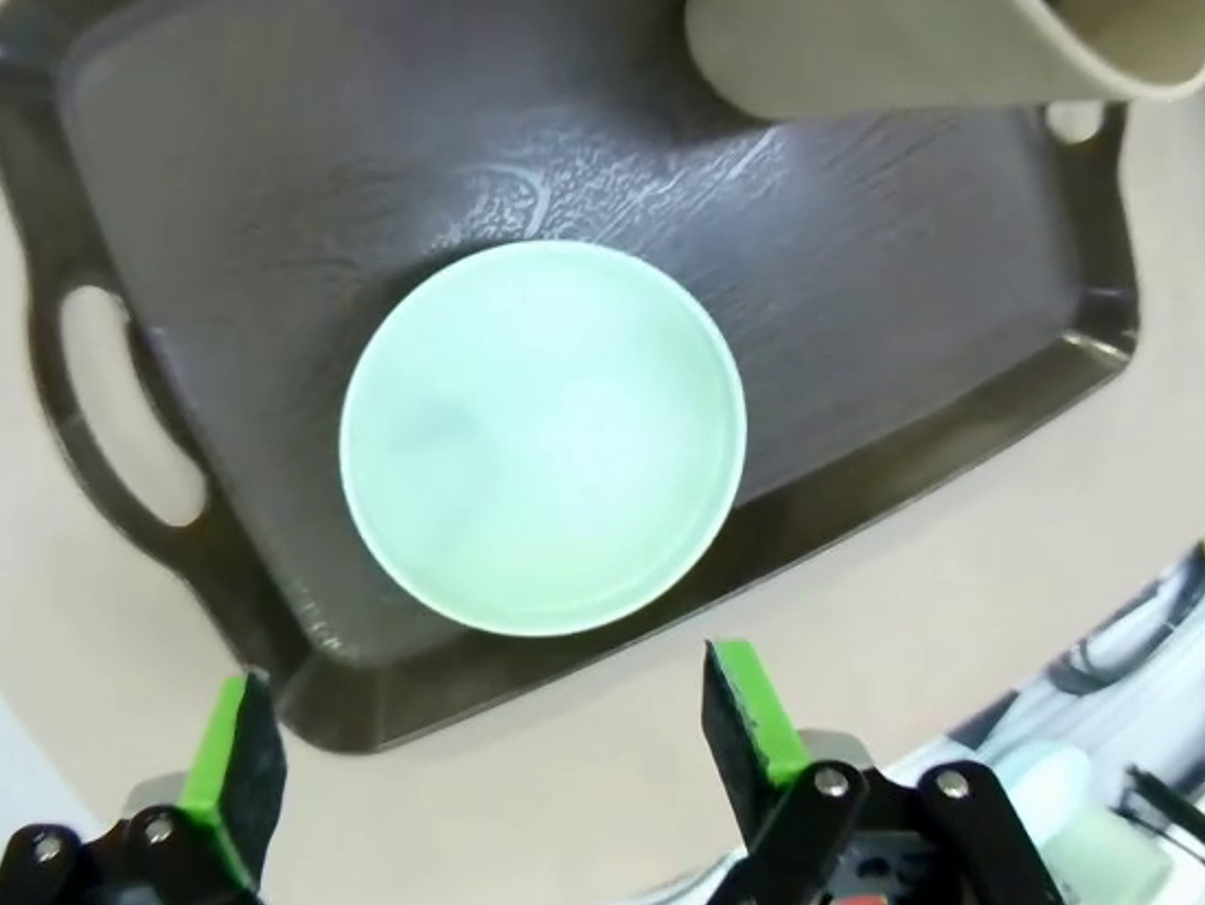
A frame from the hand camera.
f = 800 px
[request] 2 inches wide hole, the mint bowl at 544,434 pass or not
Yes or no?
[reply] No.
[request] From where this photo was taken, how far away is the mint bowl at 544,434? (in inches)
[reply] I'd say 10.4 inches.
